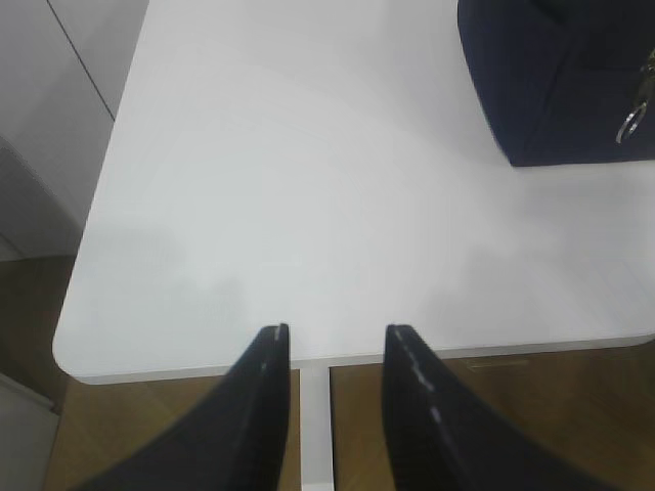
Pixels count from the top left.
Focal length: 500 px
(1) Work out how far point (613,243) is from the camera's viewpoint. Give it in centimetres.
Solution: 37.4 centimetres
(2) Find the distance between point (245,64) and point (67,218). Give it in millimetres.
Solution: 848 millimetres
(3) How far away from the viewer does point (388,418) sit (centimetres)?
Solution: 10.9 centimetres
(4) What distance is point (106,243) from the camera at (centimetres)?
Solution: 40.8 centimetres
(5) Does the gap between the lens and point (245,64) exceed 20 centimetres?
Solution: yes
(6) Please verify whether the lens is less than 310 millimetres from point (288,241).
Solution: no
